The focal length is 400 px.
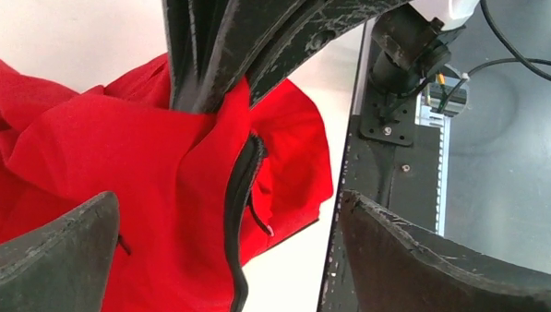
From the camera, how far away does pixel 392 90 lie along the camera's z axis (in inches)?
21.56

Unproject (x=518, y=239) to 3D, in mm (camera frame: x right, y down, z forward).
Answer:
(289, 100, 508)

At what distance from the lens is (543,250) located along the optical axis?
50.6 centimetres

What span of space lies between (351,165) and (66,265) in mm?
456

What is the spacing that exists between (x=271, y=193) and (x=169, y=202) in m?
0.305

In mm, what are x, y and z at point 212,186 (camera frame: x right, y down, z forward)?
(-23, 11, 144)

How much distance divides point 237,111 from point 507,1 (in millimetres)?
676

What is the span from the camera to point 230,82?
0.142 m

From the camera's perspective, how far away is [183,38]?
0.163 metres

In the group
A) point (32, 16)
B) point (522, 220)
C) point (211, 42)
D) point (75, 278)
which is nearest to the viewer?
point (75, 278)

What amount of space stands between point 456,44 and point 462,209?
0.840 ft

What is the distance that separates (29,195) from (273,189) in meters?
0.259

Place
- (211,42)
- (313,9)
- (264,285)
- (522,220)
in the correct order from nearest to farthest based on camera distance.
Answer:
1. (313,9)
2. (211,42)
3. (264,285)
4. (522,220)

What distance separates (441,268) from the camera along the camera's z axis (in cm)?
8.3

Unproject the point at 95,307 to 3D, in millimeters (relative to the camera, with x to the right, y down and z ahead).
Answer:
(-56, 47, 117)

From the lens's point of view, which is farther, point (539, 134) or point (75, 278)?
point (539, 134)

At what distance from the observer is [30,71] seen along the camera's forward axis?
0.544 m

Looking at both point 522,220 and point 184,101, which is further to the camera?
point 522,220

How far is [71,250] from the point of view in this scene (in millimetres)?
99

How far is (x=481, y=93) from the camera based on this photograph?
1.924 ft

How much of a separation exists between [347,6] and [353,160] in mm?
417

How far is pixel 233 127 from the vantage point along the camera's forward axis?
141mm
